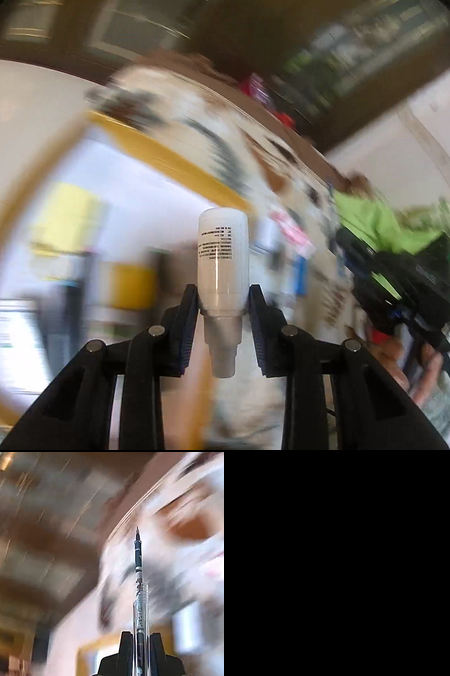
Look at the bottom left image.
<question>Give an estimate of the distance between the white block near <187, 628> and the box near <90, 650>. (in millimetres) Tell me briefly.</question>
<answer>That's roughly 254 mm.</answer>
<question>Check the length of the white block near <187, 628>. (in millimetres) Tell me briefly.</question>
<answer>Looks like 50 mm.</answer>
<question>Distance of the white block near <187, 628> from the lens in millimetres? Tell me briefly.</question>
<answer>Roughly 213 mm.</answer>
